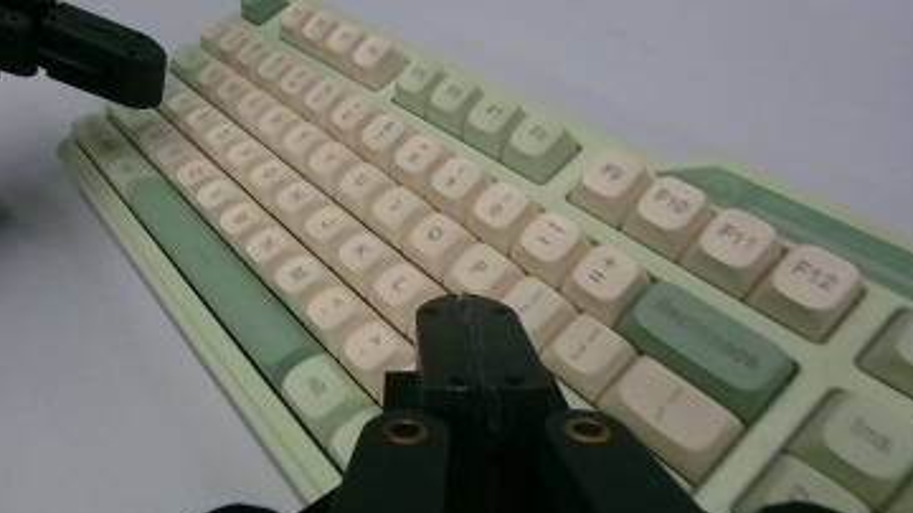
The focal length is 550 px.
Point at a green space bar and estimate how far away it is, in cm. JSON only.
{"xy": [257, 321], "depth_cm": 16.9}
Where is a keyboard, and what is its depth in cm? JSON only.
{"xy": [341, 184], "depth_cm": 19.1}
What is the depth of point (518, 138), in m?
0.175
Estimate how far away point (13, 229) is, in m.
0.268
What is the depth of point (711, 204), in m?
0.146
